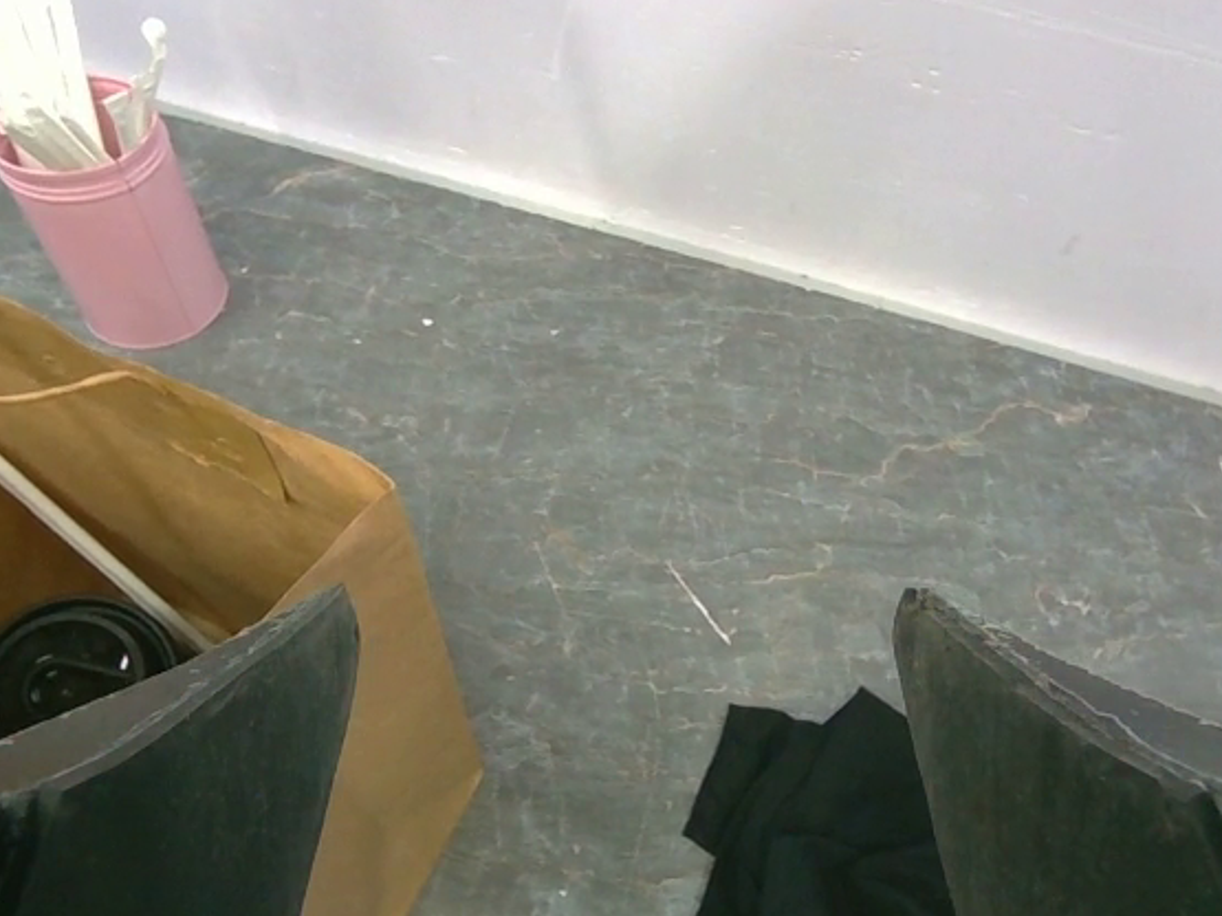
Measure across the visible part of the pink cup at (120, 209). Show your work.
Real size ≈ 10.3 cm
Endpoints: (45, 250), (183, 177)
Apparent size = sqrt((183 - 45)^2 + (250 - 177)^2) = 156 px
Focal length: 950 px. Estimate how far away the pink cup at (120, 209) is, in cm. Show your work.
Distance = focal length * real size / apparent size = 950 * 10.3 / 156 = 62.7 cm
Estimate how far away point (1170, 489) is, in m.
0.698
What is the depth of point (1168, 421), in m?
0.734
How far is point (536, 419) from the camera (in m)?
0.691
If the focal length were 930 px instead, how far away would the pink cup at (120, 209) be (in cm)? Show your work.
Distance = focal length * real size / apparent size = 930 * 10.3 / 156 = 61.4 cm
